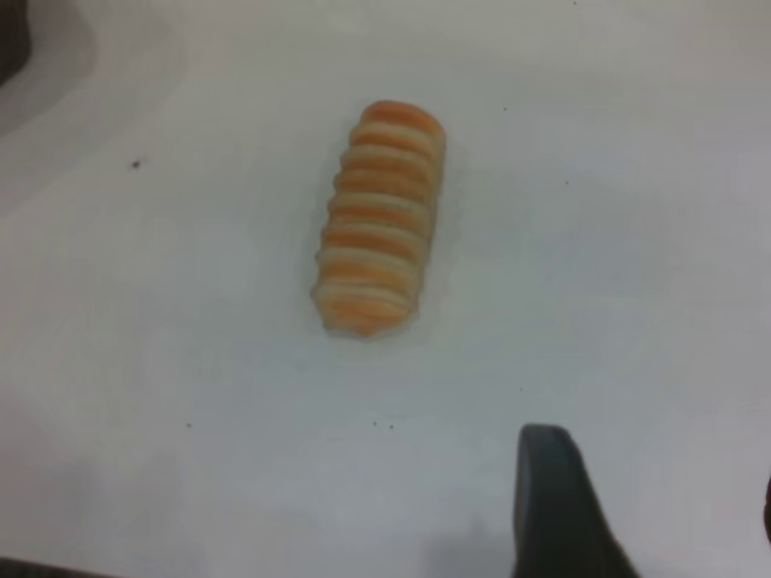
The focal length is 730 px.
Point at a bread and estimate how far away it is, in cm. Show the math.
Pixel: (380, 217)
Endpoints: (356, 335), (404, 104)
Size in pixels = √((404 − 356)² + (335 − 104)²) = 236 px
True size ≈ 14.1 cm
Depth = focal length × true size / size in pixels = 730 × 14.1 / 236 = 43.6 cm
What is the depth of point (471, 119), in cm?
48.1
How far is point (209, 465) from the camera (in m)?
0.41
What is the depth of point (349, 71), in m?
0.49
